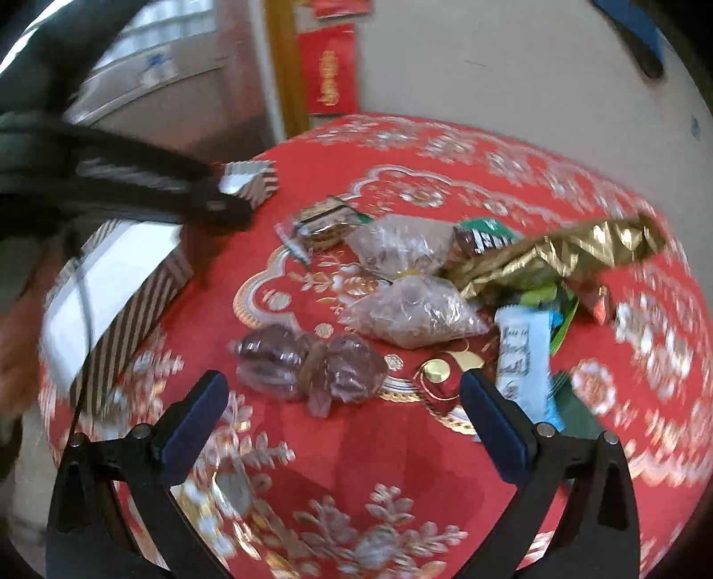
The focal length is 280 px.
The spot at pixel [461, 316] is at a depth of 14.6 centimeters.
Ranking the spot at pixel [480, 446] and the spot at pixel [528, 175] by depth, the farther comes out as the spot at pixel [528, 175].
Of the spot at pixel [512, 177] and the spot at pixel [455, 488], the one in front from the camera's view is the spot at pixel [455, 488].
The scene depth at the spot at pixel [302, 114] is 65.5 centimeters.
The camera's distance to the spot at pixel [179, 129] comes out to 44.1 centimeters.
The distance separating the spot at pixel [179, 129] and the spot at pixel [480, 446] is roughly 69.4 centimeters.
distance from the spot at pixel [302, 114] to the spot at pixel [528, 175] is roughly 61.3 centimeters
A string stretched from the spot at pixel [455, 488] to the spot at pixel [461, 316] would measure 9.7 centimeters.
